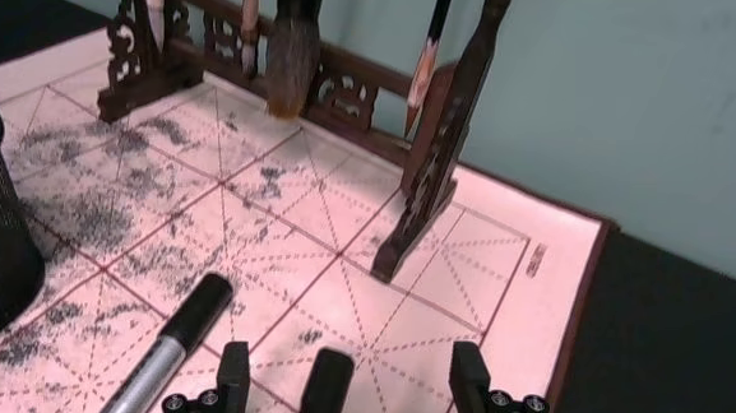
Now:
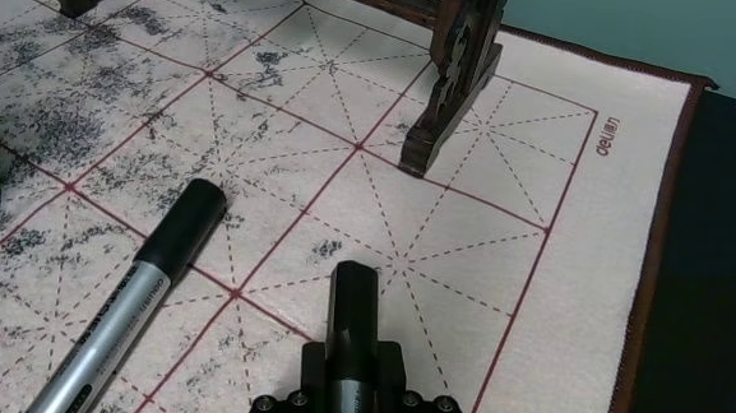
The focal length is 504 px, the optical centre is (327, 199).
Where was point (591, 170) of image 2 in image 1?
[521, 287]
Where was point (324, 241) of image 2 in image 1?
[308, 330]
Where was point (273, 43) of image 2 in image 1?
[275, 161]
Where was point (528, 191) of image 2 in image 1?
[471, 301]
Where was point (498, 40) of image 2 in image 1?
[455, 175]
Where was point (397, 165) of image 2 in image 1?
[369, 271]
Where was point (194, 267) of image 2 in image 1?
[204, 344]
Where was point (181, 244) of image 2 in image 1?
[197, 325]
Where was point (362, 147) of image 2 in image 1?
[342, 255]
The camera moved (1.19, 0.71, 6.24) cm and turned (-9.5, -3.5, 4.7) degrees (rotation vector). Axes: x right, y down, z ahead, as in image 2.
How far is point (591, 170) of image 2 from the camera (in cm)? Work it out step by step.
Match in image 1: (521, 287)
Lens distortion: small
Corrected for the turn = (521, 287) rotated by (9.5, 3.5, -4.7) degrees = (558, 186)
Shift in x = 558 - 591 = -33 px
Pixels from centre = 558 - 327 = 231 px
Depth = (focal length * move right - pixels from centre * move ahead) / shift = (504 * 1.19 - 231 * 6.24) / (-33) = (599.76 - 1441.44) / (-33) = -841.68 / (-33) = 25.5 cm
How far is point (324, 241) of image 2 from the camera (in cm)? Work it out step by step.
Match in image 1: (308, 330)
Lens distortion: small
Corrected for the turn = (308, 330) rotated by (9.5, 3.5, -4.7) degrees = (346, 244)
Shift in x = 346 - 324 = 22 px
Pixels from centre = 346 - 327 = 19 px
Depth = (focal length * move right - pixels from centre * move ahead) / shift = (504 * 1.19 - 19 * 6.24) / 22 = (599.76 - 118.56) / 22 = 481.2 / 22 = 21.9 cm
